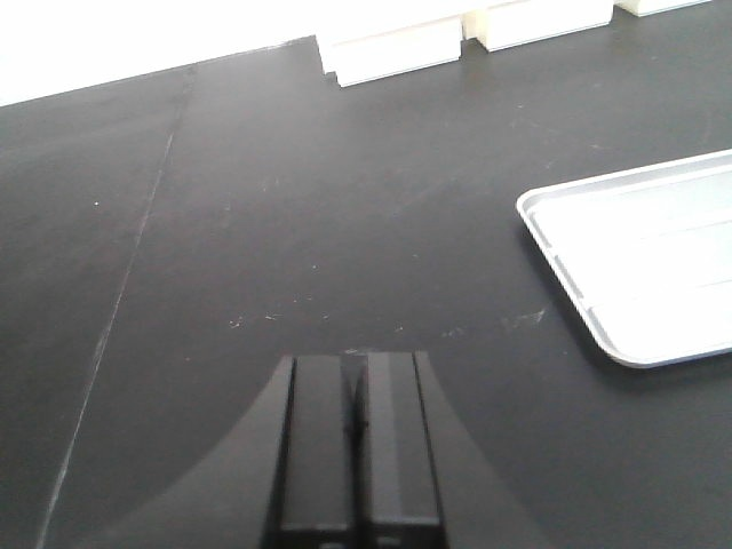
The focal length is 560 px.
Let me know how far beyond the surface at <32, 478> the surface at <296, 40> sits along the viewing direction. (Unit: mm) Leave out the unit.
480
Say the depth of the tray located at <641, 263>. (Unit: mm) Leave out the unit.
301
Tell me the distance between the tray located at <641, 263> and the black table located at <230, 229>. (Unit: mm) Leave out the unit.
269
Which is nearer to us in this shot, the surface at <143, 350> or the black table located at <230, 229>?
surface at <143, 350>
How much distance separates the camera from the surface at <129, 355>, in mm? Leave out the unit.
325
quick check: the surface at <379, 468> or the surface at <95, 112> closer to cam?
surface at <379, 468>
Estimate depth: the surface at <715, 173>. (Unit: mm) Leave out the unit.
348
